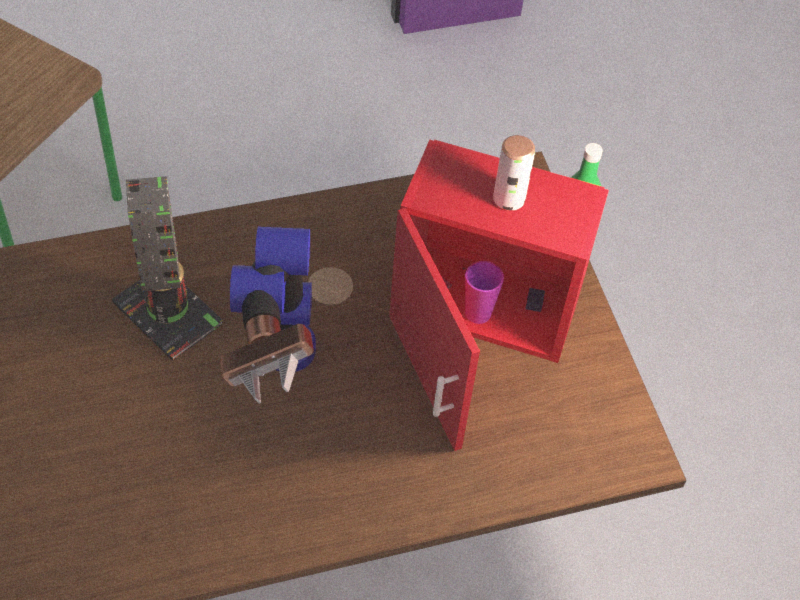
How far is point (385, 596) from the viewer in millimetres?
2986

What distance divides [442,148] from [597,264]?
1380mm

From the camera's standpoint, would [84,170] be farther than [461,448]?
Yes

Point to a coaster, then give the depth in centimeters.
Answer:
[331, 286], 246.7 centimeters

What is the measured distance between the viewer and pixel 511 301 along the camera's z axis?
245.4cm

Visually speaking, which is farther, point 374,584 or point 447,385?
point 374,584

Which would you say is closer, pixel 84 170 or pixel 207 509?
pixel 207 509

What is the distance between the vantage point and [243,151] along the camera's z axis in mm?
3722

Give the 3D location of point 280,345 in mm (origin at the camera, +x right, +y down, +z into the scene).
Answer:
(-177, 67, 1963)

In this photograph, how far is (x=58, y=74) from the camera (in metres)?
3.228

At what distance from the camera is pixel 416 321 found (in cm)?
227.2

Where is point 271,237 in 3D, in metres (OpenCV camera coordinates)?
(-0.198, -0.096, 2.041)

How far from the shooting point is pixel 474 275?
2.380 m

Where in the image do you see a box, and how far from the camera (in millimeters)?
(153, 233), 2172 millimeters

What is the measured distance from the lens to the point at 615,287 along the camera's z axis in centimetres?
351.6

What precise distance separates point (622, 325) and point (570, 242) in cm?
132.9

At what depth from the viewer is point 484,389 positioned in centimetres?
236.0

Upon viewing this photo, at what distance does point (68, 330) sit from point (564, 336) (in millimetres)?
887

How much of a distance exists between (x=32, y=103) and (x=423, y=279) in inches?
56.38
